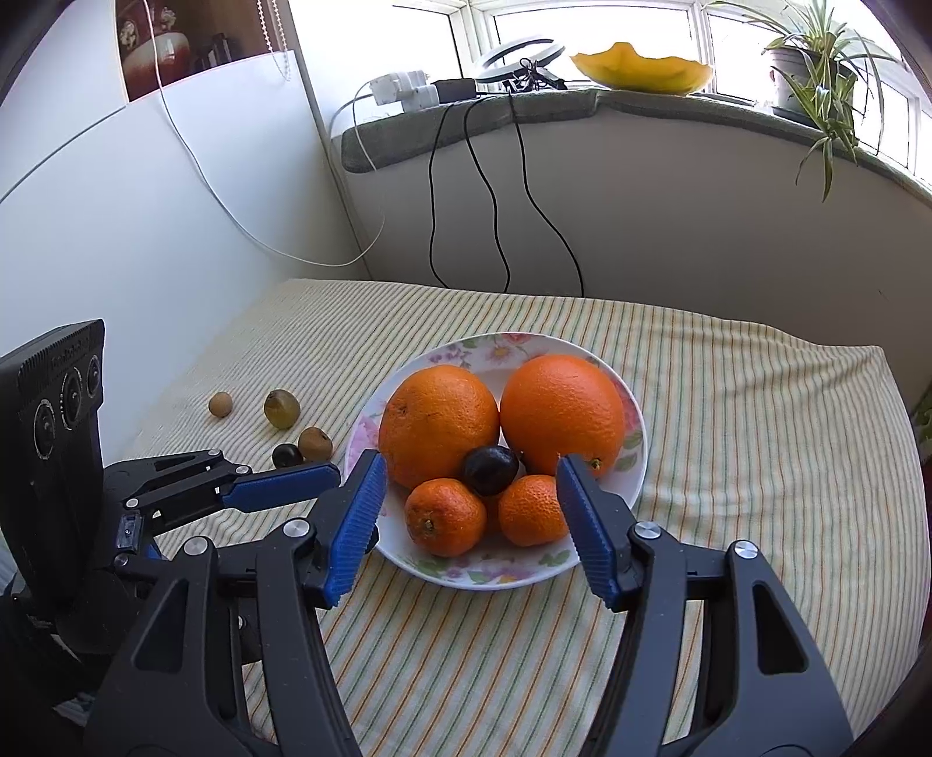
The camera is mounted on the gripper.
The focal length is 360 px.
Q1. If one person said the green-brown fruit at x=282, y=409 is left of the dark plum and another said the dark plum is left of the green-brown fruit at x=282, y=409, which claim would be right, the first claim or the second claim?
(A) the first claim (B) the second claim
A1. A

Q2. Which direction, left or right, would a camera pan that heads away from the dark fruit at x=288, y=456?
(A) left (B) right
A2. B

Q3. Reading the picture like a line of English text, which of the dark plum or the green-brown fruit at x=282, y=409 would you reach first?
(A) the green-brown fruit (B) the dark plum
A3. A

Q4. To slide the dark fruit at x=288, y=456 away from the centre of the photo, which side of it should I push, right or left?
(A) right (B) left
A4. A

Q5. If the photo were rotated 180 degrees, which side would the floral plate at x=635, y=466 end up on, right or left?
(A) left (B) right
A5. A

